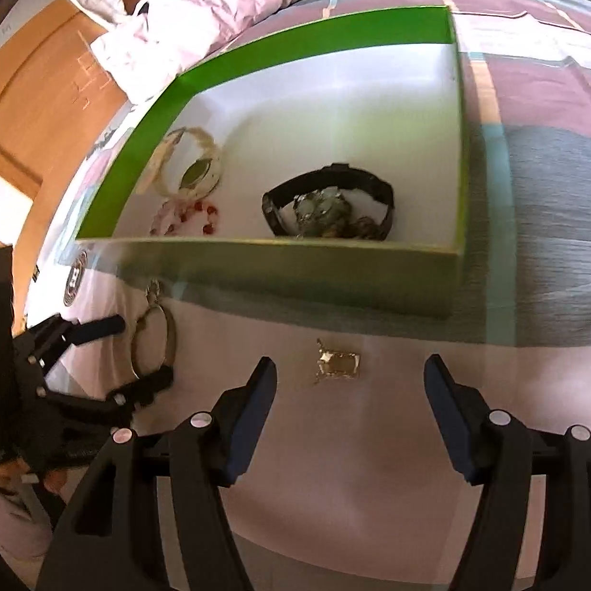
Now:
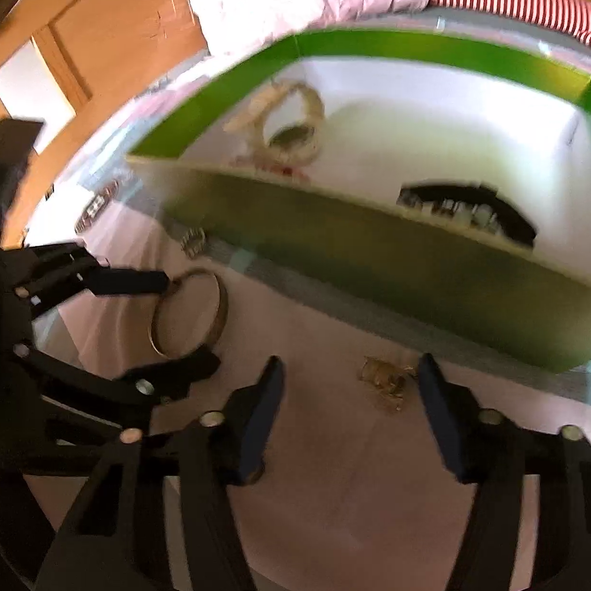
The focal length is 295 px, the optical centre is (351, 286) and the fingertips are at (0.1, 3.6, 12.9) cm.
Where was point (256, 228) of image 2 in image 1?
[185, 266]
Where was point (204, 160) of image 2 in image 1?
[134, 224]
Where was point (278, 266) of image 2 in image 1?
[205, 287]
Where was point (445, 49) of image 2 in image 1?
[325, 35]
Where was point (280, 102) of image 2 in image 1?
[170, 154]
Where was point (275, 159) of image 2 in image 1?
[186, 199]
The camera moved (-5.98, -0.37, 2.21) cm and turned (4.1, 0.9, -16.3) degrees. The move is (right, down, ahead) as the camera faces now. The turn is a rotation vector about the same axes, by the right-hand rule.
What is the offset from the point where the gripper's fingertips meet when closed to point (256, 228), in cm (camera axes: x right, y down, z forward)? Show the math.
In image 1: (185, 266)
Lens distortion: too large to triangulate
Depth by eye ≈ 13.2 cm
Right of the camera ≈ -4.5 cm
Down from the camera ≈ -2.7 cm
From the fingertips = (right, down, depth) − fingertips = (-4.5, -2.7, 13.2) − (0.1, 3.6, 12.9) = (-4.6, -6.3, 0.3) cm
Would the fingertips close on that exact spot? no
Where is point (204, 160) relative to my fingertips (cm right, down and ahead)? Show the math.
In image 1: (134, 224)
Lens distortion: too large to triangulate
Depth by eye ≈ 19.9 cm
Right of the camera ≈ -11.8 cm
Down from the camera ≈ -10.1 cm
From the fingertips = (right, down, depth) − fingertips = (-11.8, -10.1, 19.9) − (0.1, 3.6, 12.9) = (-11.9, -13.7, 7.0) cm
Would the fingertips close on that exact spot? no
